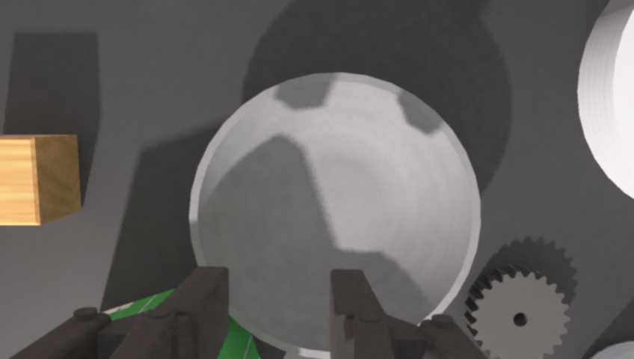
1. On which side, left or right, of the fingers is the bowl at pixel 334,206? Return JSON.
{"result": "right"}
2. How much farther forward along the gripper's axis is the block at pixel 38,179 than the fingertips, in m? Return JSON.
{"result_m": 0.036}
3. To aim at the block at pixel 38,179, where should the TCP go, across and up or down, in m? Return JSON. Use signs: + is left and down.
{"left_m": 0.091, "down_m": -0.034}
4. Are the gripper and the gear aligned to within 0.05m? Return JSON.
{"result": false}
5. Is my end effector aligned on the surface at 280,295 inside 0.03m? Return JSON.
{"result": true}
6. Lateral shift needed to align the end effector with the surface at 332,140, in m? Return JSON. Positive means left.
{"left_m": -0.018}
7. Figure out if the end effector must move up or down in its own image frame to point at the bowl. Return JSON.
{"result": "up"}
